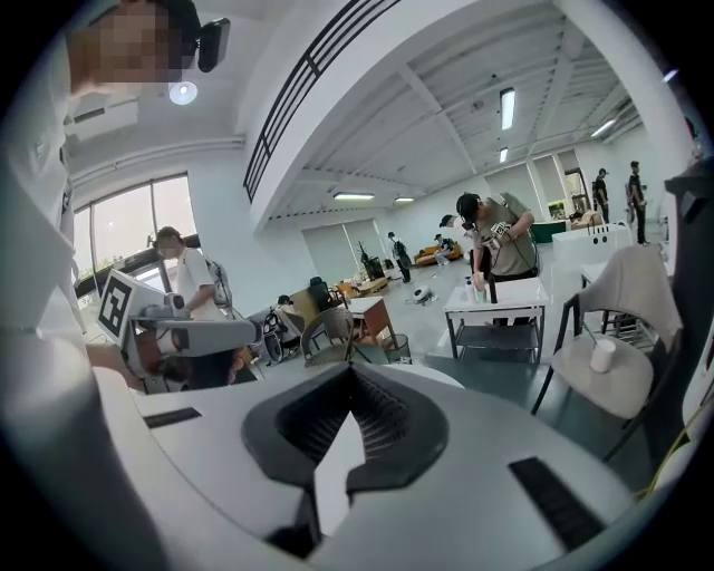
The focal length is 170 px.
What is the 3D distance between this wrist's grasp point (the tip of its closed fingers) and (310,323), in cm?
155.0

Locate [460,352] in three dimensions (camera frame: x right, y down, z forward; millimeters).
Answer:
(1004, 683, 1404)

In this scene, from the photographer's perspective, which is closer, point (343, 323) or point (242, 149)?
point (343, 323)

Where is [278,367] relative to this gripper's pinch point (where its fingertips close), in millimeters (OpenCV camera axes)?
(-1188, 1259, 2188)

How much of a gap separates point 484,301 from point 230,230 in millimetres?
4583

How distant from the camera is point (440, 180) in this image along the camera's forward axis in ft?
14.988

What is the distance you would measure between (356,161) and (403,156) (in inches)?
40.25

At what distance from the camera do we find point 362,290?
4.529m

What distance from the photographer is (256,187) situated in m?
2.988

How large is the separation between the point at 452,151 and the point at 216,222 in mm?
5474

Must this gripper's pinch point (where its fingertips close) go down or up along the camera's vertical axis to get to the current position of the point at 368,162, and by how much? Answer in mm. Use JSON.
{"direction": "up", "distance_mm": 2170}

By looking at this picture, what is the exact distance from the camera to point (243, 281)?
341.5cm

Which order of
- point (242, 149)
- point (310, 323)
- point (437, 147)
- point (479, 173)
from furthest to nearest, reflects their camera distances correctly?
1. point (479, 173)
2. point (242, 149)
3. point (437, 147)
4. point (310, 323)

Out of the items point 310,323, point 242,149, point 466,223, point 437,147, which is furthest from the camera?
point 242,149

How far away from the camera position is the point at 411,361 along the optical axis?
55.14 inches

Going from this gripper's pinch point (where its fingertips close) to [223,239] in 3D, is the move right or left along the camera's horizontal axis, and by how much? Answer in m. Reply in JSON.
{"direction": "left", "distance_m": 2.973}

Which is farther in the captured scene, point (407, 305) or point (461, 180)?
point (461, 180)

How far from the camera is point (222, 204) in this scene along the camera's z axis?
3.092 meters

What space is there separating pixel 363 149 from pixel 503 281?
2.695 meters

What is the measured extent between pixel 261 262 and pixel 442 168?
524.7cm

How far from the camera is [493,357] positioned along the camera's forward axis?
1.153 m

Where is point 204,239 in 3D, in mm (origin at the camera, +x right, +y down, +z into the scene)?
(-3321, -947, 2898)

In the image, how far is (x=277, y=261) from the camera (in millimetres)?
3959

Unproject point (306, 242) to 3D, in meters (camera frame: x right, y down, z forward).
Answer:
(-1.397, -1.115, 4.545)

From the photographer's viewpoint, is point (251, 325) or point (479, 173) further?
point (479, 173)

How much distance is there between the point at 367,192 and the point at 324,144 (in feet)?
7.608

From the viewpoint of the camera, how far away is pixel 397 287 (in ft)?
16.011
